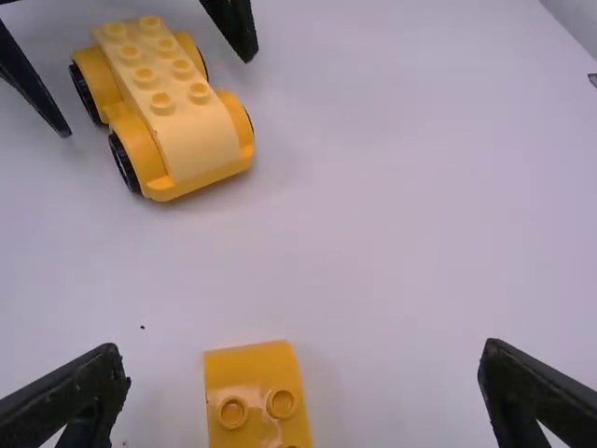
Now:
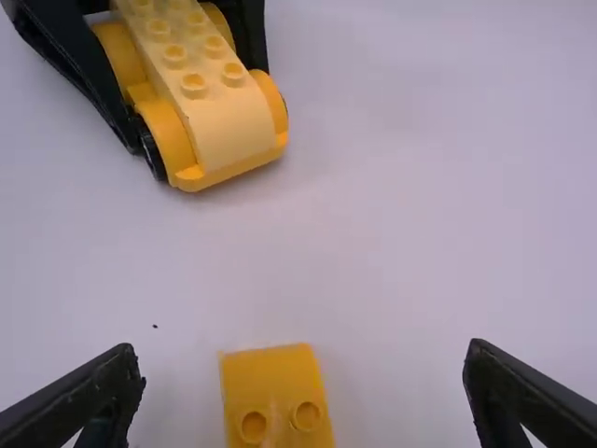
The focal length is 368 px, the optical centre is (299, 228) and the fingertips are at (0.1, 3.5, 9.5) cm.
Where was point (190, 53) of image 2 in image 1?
[159, 75]
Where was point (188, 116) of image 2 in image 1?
[157, 131]
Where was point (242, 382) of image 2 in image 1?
[221, 374]
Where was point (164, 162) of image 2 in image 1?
[136, 174]
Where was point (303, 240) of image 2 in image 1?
[276, 244]
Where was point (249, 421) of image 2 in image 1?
[228, 408]
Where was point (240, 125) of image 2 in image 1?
[205, 138]
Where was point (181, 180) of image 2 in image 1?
[152, 190]
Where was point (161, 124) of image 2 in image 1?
[133, 139]
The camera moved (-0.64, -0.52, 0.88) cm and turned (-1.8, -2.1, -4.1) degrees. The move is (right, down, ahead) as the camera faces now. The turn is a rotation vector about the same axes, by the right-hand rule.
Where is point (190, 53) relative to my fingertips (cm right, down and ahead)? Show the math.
Match in image 1: (159, 75)
Lens distortion: small
Without the rotation = (159, 75) rotated by (1.8, 2.1, 4.1) degrees = (184, 54)
Disparity in x = 184 - 190 = -6 px, too small to triangulate
Depth ≈ 14.4 cm
Right of the camera = (x - centre x) × depth / focal length = (190 - 299) × 14.4 / 368 = -4.3 cm
Down from the camera = (y - centre y) × depth / focal length = (53 - 228) × 14.4 / 368 = -6.8 cm
Offset = (right, down, depth) - fingertips = (-4.3, -6.8, 14.4) - (0.1, 3.5, 9.5) = (-4.4, -10.3, 4.9) cm
Between the fingers? no
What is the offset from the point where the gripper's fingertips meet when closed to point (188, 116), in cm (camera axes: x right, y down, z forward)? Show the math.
Match in image 1: (157, 131)
Lens distortion: small
Without the rotation = (157, 131) rotated by (1.8, 2.1, 4.1) degrees = (179, 110)
Disparity in x = 179 - 188 = -9 px, too small to triangulate
Depth ≈ 13.4 cm
Right of the camera = (x - centre x) × depth / focal length = (188 - 299) × 13.4 / 368 = -4.0 cm
Down from the camera = (y - centre y) × depth / focal length = (116 - 228) × 13.4 / 368 = -4.1 cm
Offset = (right, down, depth) - fingertips = (-4.0, -4.1, 13.4) - (0.1, 3.5, 9.5) = (-4.1, -7.6, 3.9) cm
Between the fingers? no
